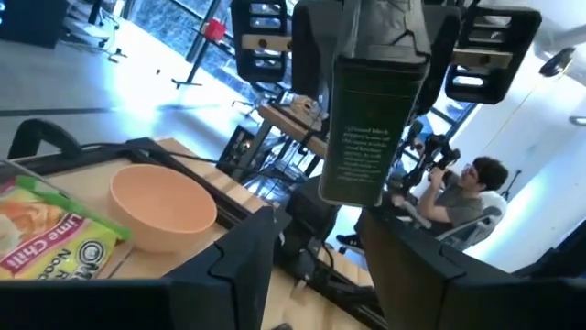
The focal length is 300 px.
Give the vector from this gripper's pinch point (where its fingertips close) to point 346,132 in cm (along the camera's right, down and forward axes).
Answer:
(1.0, -3.3, 0.9)

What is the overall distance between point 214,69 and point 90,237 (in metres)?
4.603

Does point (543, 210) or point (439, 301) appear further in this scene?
point (543, 210)

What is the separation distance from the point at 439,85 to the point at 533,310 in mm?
168

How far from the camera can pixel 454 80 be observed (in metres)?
0.195

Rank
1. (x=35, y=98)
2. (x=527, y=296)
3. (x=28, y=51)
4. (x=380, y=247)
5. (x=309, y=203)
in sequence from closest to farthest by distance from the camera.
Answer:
(x=527, y=296), (x=380, y=247), (x=309, y=203), (x=35, y=98), (x=28, y=51)

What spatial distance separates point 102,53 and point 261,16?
4.247 meters

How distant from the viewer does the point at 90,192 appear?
44.2 cm

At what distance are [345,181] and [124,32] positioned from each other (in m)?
5.228

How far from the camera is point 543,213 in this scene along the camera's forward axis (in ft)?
11.423

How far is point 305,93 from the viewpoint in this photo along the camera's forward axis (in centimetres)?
19.8

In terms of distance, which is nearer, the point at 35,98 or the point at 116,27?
the point at 35,98

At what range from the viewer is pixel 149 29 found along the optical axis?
454.5 centimetres

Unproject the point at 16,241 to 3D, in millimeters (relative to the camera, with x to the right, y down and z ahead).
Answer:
(-231, 61, 244)

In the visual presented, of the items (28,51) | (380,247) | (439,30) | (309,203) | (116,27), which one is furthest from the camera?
(116,27)

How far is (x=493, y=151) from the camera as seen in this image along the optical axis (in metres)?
3.932

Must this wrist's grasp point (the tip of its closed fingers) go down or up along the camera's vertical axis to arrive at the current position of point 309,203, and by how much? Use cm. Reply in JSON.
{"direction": "down", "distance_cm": 4.1}

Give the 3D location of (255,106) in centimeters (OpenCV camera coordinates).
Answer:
(-59.2, -92.7, 451.4)

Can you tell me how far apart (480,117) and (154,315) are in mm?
4732

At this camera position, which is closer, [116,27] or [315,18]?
[315,18]

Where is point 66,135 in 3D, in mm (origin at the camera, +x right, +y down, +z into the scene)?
(-354, -51, 455)

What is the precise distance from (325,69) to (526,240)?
14.481 feet

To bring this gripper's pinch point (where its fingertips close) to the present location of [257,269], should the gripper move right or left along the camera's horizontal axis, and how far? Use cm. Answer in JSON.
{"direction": "left", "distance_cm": 2.0}

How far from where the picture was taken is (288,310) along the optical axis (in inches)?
18.37

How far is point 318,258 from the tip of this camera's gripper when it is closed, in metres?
0.475

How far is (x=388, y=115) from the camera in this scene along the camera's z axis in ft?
0.358

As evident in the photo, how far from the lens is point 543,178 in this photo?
3639 millimetres
